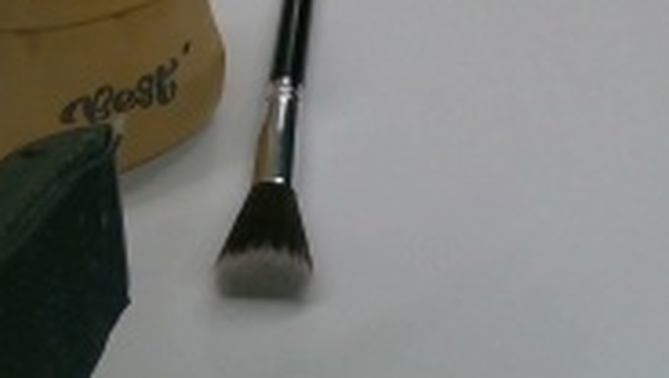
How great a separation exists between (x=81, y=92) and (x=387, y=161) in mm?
95

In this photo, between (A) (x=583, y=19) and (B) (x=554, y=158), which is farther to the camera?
(A) (x=583, y=19)

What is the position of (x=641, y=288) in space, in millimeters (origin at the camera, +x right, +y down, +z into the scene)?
(87, 28, 223)

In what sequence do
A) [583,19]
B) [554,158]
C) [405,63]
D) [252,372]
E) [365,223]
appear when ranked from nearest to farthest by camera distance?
[252,372] < [365,223] < [554,158] < [405,63] < [583,19]

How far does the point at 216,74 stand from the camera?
0.24m

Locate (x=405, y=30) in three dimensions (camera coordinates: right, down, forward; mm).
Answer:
(27, -60, 296)

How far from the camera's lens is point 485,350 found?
208 millimetres

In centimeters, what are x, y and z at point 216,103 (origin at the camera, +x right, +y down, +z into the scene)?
(-3.7, -2.7, 25.1)

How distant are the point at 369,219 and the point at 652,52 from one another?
14.1 centimetres

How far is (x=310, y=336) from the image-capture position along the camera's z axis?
208mm

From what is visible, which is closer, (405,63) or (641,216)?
(641,216)

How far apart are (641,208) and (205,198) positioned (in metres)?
0.13

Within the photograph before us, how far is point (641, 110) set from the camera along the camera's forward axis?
27.3 centimetres

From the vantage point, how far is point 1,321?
0.235ft

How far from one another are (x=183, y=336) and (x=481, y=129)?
0.12 meters

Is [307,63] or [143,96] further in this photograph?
[307,63]

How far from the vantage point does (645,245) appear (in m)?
0.23

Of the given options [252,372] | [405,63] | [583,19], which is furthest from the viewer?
[583,19]

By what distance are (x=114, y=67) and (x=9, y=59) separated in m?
0.03

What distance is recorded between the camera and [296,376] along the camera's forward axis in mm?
201

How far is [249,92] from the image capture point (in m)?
0.27

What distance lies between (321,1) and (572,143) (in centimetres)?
11.2

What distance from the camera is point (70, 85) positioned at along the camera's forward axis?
0.20 metres
